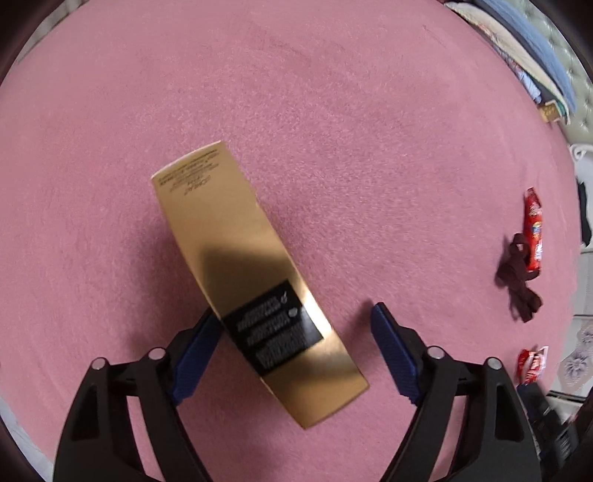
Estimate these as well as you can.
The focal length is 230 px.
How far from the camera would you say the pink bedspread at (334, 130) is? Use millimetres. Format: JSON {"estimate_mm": 134}
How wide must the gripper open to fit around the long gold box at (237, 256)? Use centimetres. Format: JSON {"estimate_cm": 3.3}
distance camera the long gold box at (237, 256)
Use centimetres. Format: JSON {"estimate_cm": 7.7}
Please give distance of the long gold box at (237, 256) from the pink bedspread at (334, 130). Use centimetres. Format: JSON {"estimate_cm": 10.8}
